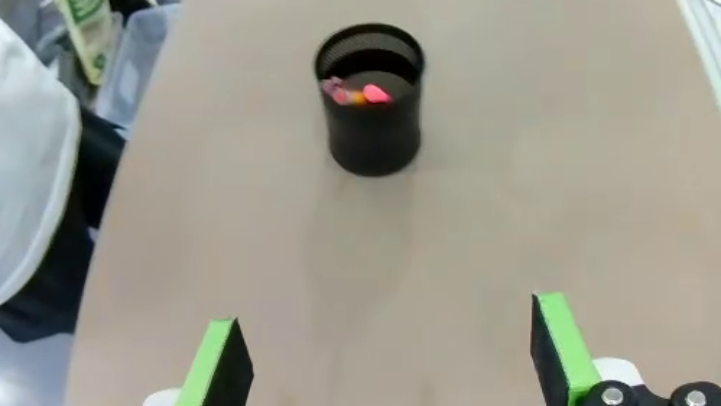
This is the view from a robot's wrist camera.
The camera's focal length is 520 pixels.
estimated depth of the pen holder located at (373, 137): 15.4 in
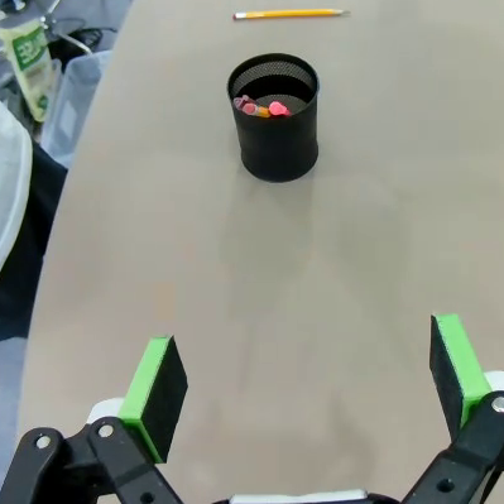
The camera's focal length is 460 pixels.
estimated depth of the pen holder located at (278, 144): 16.1 in
